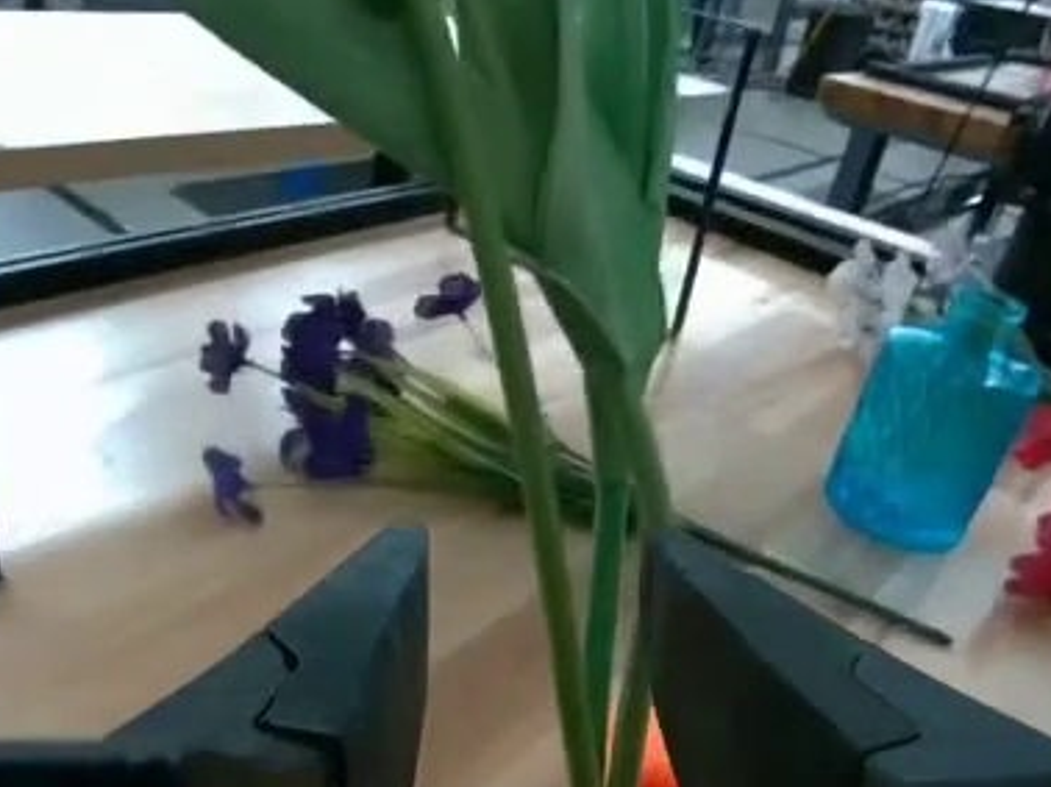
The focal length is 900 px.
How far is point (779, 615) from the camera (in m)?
0.081
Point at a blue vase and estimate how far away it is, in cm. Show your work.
Location: (949, 390)
Opposite edges: (886, 544), (991, 292)
Apparent span = √((991 − 886)² + (544 − 292)²) = 273 px
Actual span ≈ 11.5 cm
Distance from the camera = focal length × actual span / apparent span = 900 × 11.5 / 273 = 37.9 cm
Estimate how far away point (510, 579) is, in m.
0.344
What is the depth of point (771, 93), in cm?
530.9
